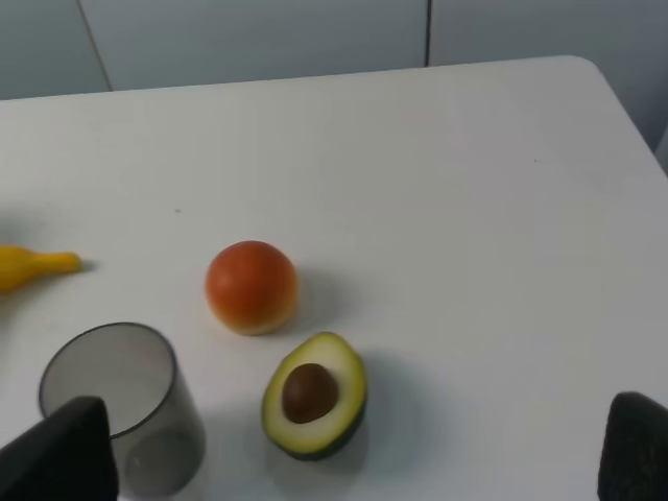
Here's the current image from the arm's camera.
the fruit @ (314,401) less than 10 cm from the end effector fingertips
Reply YES or NO.
NO
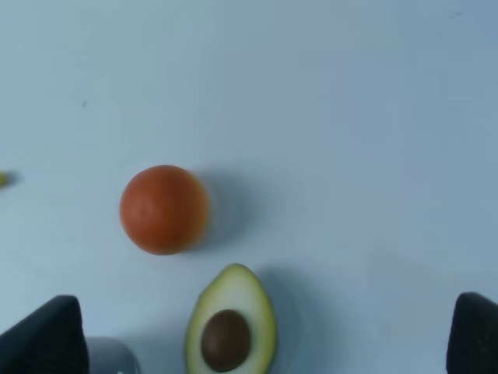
the fruit @ (230,338) less than 8.4 cm from the end effector fingertips
Reply YES or NO.
NO
